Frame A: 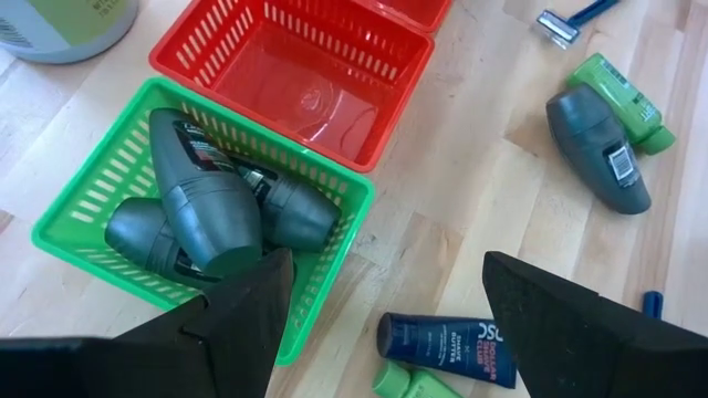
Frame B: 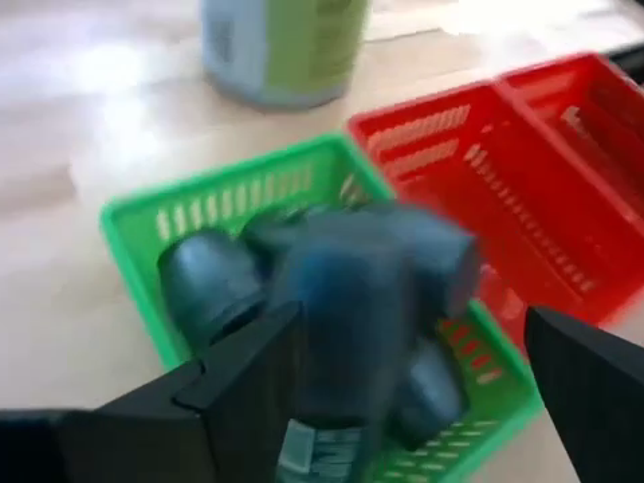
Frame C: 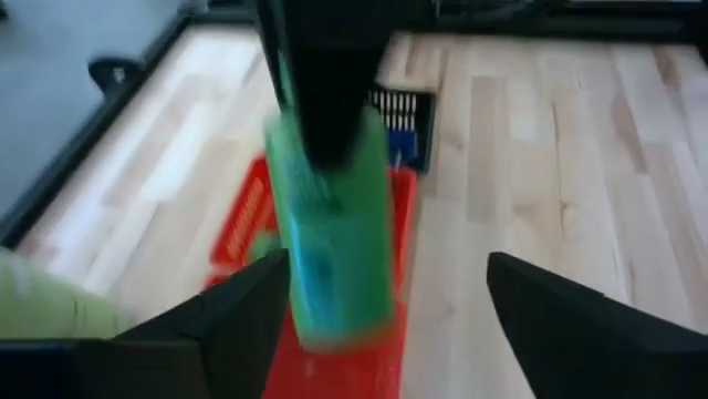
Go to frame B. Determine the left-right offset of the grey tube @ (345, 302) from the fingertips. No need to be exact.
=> 2 centimetres to the left to line up with the grey tube @ (345, 302).
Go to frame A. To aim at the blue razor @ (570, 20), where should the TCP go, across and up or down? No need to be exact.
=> Roughly 19 centimetres to the right and 10 centimetres up.
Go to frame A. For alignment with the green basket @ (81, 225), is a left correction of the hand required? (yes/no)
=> Yes
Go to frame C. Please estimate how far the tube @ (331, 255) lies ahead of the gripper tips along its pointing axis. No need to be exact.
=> Estimated 1 centimetre.
